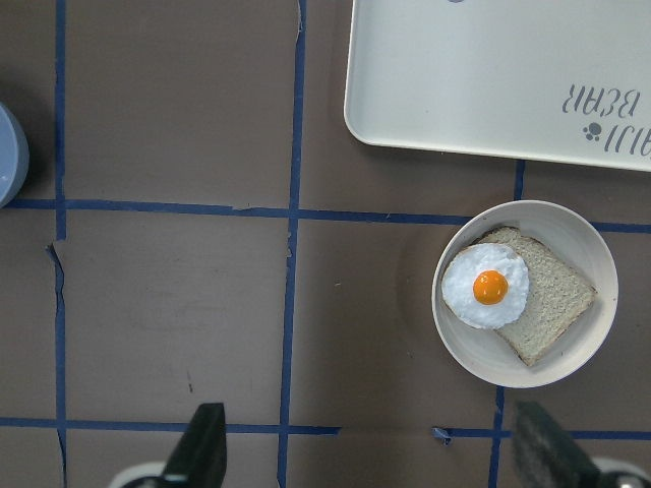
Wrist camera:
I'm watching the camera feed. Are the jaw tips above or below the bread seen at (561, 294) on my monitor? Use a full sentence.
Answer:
The jaw tips appear below the bread seen at (561, 294) in the image.
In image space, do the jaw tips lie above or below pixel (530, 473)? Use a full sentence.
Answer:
The jaw tips appear above pixel (530, 473) in the picture.
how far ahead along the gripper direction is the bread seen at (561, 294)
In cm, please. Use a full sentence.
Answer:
Looking down the gripper's axis, the fingertips are behind the bread seen at (561, 294) by 33.8 centimeters.
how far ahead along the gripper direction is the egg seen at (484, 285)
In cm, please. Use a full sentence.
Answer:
Looking down the gripper's axis, the fingertips are behind the egg seen at (484, 285) by 32.1 centimeters.
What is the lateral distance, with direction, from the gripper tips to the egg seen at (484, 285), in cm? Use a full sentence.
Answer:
The side offset from the fingertips to the egg seen at (484, 285) works out to 14.8 centimeters right.
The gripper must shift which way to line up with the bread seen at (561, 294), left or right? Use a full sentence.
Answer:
With the gripper as reference, the bread seen at (561, 294) sits to the right.
